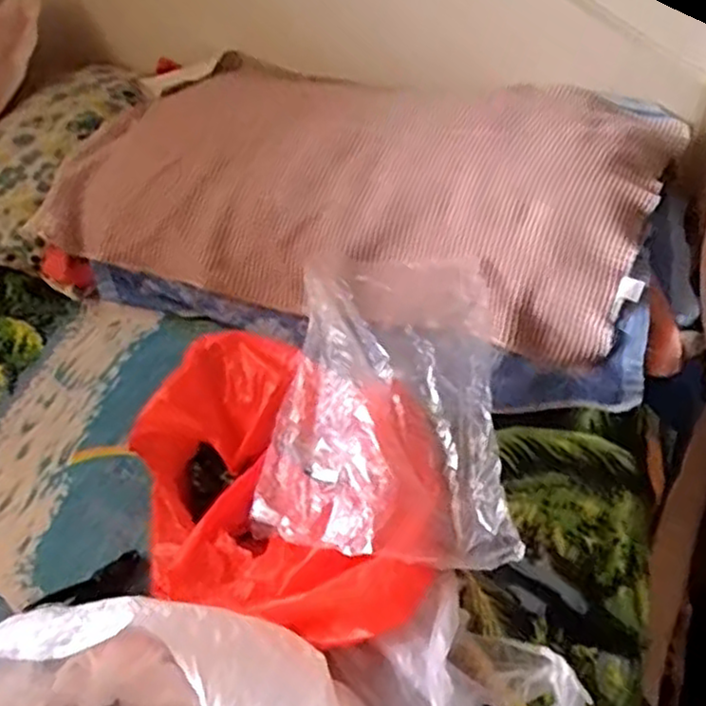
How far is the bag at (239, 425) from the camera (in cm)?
64.3
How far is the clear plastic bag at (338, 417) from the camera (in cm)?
64.3
